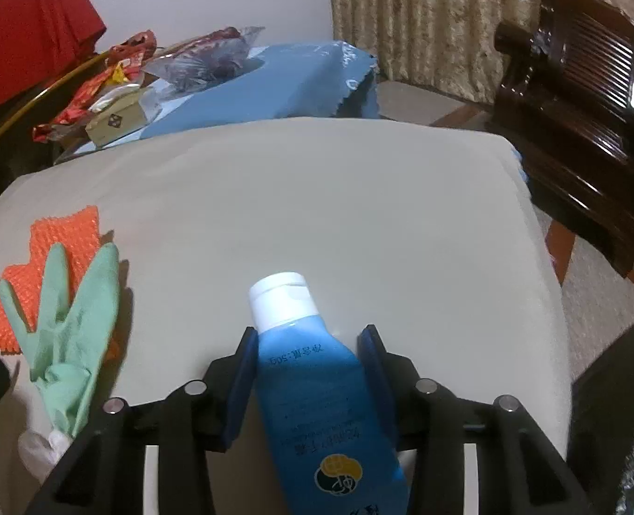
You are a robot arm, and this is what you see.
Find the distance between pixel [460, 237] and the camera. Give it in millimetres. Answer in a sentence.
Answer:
Seen from the camera, pixel [460, 237] lies at a depth of 163 mm.
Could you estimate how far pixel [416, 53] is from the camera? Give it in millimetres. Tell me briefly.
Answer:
The z-distance from the camera to pixel [416, 53] is 1518 mm.
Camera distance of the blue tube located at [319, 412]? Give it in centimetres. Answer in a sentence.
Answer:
The depth of the blue tube located at [319, 412] is 9.0 cm.
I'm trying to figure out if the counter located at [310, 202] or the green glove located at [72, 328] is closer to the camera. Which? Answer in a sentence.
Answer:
From the camera's viewpoint, the closer of the counter located at [310, 202] and the green glove located at [72, 328] is the green glove.
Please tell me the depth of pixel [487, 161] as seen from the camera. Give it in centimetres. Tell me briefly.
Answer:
The camera sees pixel [487, 161] at a depth of 21.5 cm.
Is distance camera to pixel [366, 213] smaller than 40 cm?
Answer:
Yes.
